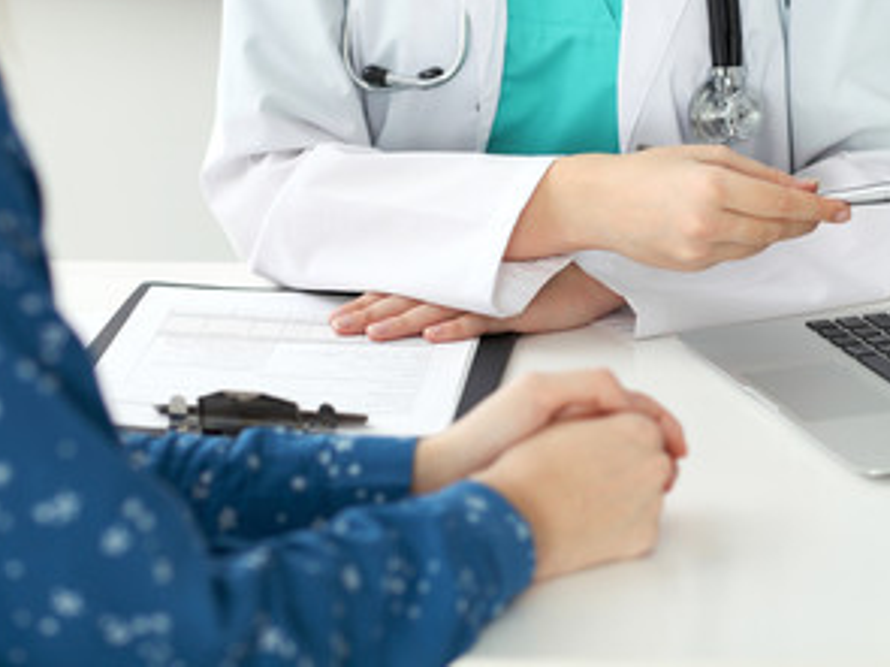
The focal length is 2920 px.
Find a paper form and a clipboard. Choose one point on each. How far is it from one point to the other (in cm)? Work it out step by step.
Paper form: at (276, 360), depth ≈ 174.0 cm
Clipboard: at (146, 291), depth ≈ 186.0 cm
Offset across the image ≈ 10.5 cm
Depth offset = 186.0 - 174.0 = 12.0 cm
Straight-line distance = √(offset across the image² + depth offset²) = √(10.5² + 12.0²) = 15.9 cm
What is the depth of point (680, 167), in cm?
172.2
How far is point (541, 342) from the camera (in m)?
1.81
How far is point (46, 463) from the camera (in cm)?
124.7
